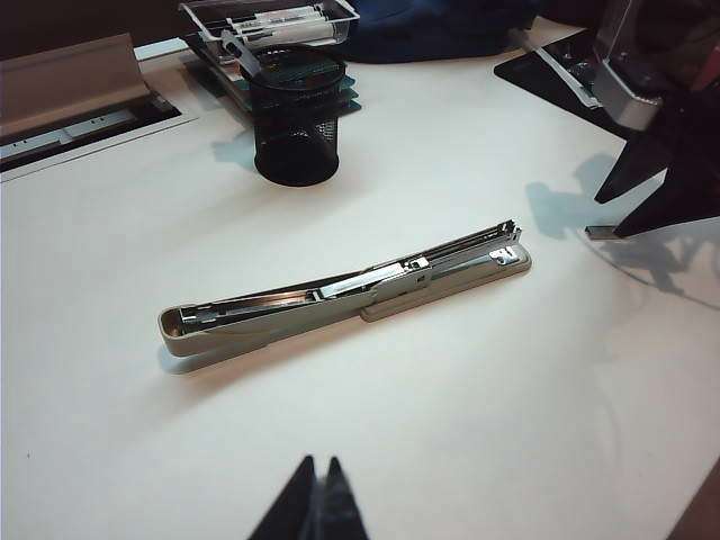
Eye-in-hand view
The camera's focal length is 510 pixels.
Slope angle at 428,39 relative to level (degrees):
72
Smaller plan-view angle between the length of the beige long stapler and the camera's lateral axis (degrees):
24
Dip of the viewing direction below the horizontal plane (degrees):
46
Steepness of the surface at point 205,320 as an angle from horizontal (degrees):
11
